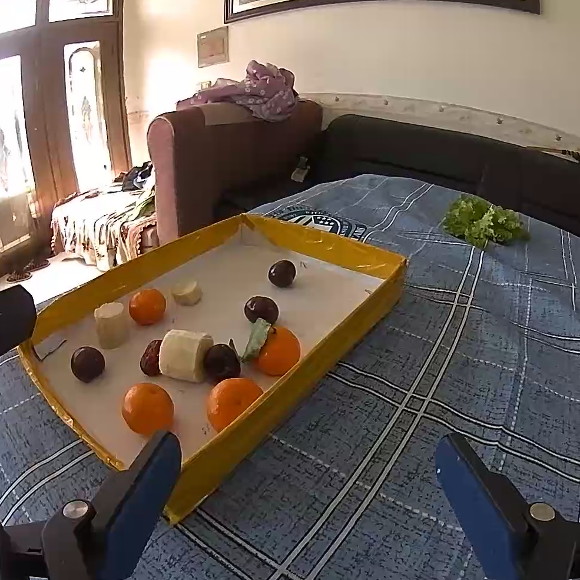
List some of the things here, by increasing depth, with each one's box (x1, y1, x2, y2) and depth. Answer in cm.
1. yellow cardboard tray: [19, 214, 406, 524], 16.8 cm
2. orange tangerine: [121, 382, 174, 437], 20.0 cm
3. orange tangerine: [206, 377, 263, 432], 20.5 cm
4. banana piece: [158, 329, 214, 383], 23.8 cm
5. dark round fruit: [71, 346, 105, 383], 24.0 cm
6. dark round fruit: [203, 343, 241, 383], 24.4 cm
7. dark round fruit: [140, 339, 162, 376], 25.1 cm
8. orange tangerine: [256, 326, 301, 376], 25.2 cm
9. banana piece: [94, 302, 129, 349], 26.8 cm
10. orange tangerine: [128, 288, 166, 326], 30.0 cm
11. dark round fruit: [244, 296, 279, 325], 30.2 cm
12. banana piece: [171, 280, 202, 306], 32.8 cm
13. dark round fruit: [269, 260, 296, 288], 35.8 cm
14. green lettuce: [442, 195, 529, 248], 53.1 cm
15. purple cloth: [178, 60, 297, 121], 125.1 cm

